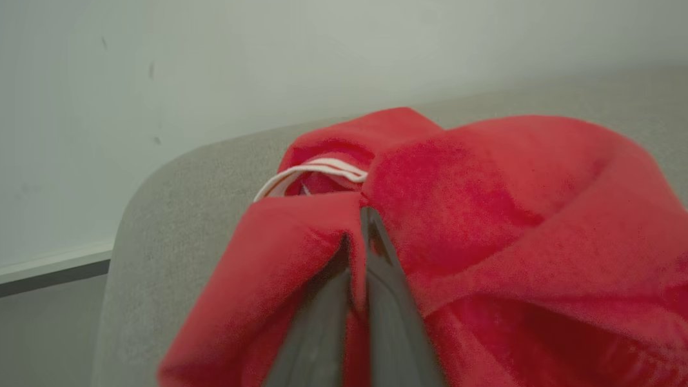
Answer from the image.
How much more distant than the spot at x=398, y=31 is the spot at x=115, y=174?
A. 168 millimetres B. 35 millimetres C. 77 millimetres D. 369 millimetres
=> C
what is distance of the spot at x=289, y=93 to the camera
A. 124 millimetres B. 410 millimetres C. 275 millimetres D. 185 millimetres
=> B
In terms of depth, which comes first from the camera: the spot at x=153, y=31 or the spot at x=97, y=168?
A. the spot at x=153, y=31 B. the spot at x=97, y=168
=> A
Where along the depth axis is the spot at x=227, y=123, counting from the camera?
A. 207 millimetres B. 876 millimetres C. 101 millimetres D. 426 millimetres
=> D
